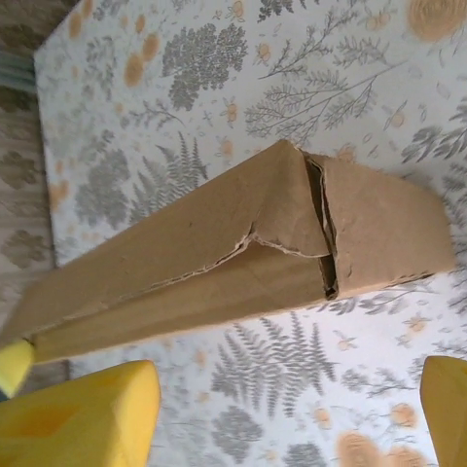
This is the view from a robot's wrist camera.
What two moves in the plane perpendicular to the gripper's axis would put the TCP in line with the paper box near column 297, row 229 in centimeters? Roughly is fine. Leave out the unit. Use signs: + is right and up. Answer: +0, +2
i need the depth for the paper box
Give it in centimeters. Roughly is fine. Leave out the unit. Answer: 12
